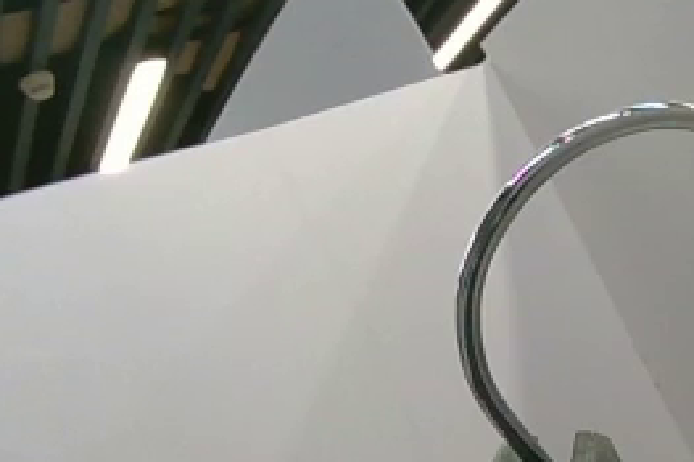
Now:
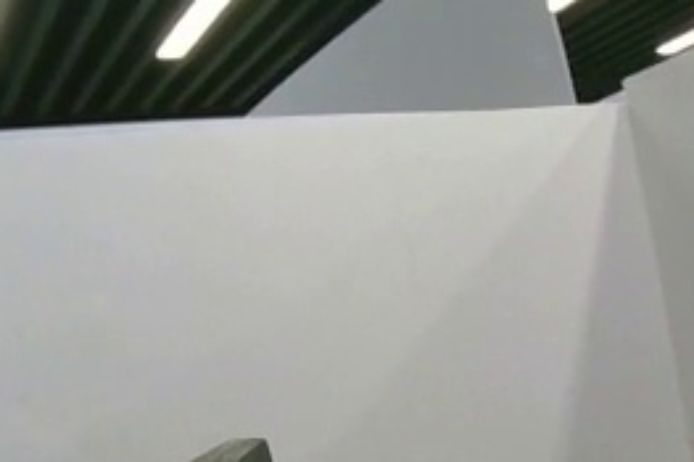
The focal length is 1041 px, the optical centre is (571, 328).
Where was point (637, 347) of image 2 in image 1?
[563, 279]
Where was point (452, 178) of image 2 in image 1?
[343, 167]
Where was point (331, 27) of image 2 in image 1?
hidden
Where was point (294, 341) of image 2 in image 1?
[232, 348]
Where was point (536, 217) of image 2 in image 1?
[433, 184]
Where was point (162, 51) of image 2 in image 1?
hidden
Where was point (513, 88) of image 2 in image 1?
[389, 86]
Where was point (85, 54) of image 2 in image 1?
hidden
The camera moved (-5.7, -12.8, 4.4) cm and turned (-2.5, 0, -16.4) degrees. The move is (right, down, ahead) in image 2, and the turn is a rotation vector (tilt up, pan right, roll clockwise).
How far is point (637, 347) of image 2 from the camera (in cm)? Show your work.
In image 1: (563, 279)
Lens distortion: small
With the camera's turn undone = (563, 279) rotated by (2.5, 0, 16.4) degrees = (584, 234)
Parallax in y = 234 - 347 = -113 px
Pixels from centre = 234 - 328 = -94 px
Depth = (focal length × move down - pixels from centre × move ahead) / parallax = (1041 × (-12.8) - (-94) × 4.4) / (-113) = (-13324.8 - (-413.6)) / (-113) = -12911.2 / (-113) = 114.3 cm
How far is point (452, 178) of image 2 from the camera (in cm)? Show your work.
In image 1: (343, 167)
Lens distortion: small
With the camera's turn undone = (343, 167) rotated by (2.5, 0, 16.4) degrees = (403, 62)
Parallax in y = 62 - 178 = -116 px
Pixels from centre = 62 - 328 = -266 px
Depth = (focal length × move down - pixels from centre × move ahead) / parallax = (1041 × (-12.8) - (-266) × 4.4) / (-116) = (-13324.8 - (-1170.4)) / (-116) = -12154.4 / (-116) = 104.8 cm
